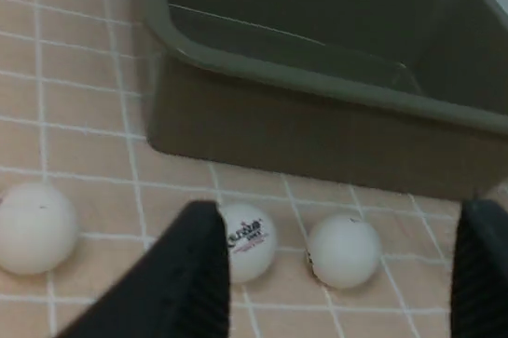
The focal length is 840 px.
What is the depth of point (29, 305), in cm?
36.3
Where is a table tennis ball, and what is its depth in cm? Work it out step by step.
Location: (29, 223)
Edge pixels: (19, 184), (41, 272)
Apparent span = √((41 - 19)² + (272 - 184)²) = 91 px
Actual span ≈ 3.9 cm
Distance from the camera = focal length · actual span / apparent span = 840 · 3.9 / 91 = 36.0 cm
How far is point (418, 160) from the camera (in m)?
0.524
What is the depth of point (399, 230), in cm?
52.1
